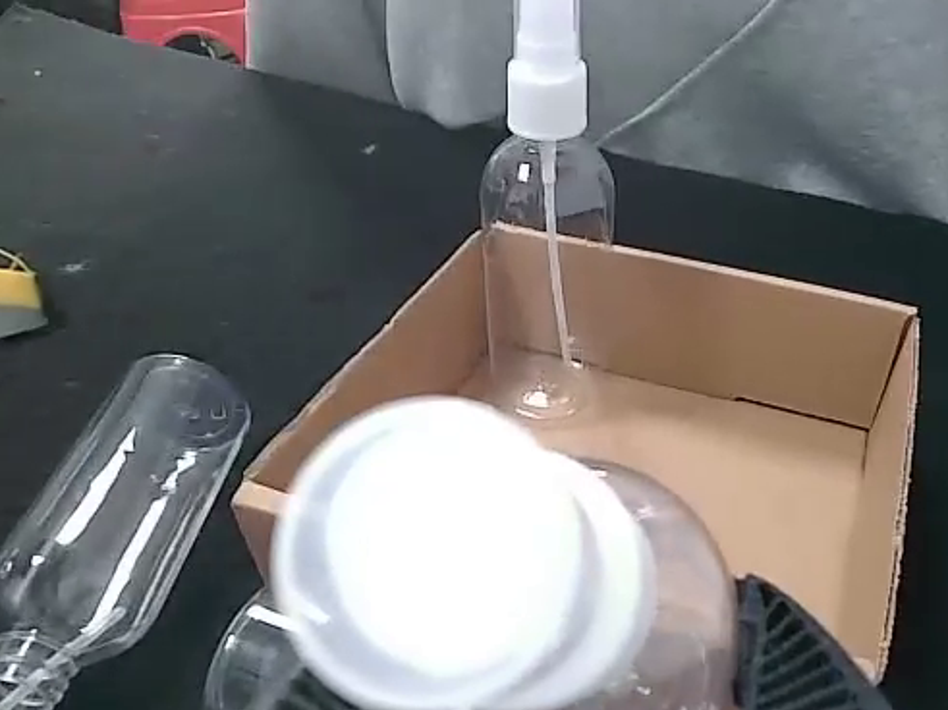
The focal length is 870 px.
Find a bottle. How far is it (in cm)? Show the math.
Location: (547, 182)
Endpoints: (481, 210), (613, 210)
Size in pixels = 613 - 481 = 132 px
Actual size ≈ 4.2 cm
Depth = focal length × actual size / size in pixels = 870 × 4.2 / 132 = 27.7 cm
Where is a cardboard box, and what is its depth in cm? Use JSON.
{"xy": [752, 390], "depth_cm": 32.2}
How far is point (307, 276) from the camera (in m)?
0.39
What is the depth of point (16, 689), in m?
0.22
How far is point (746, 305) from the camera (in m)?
0.30
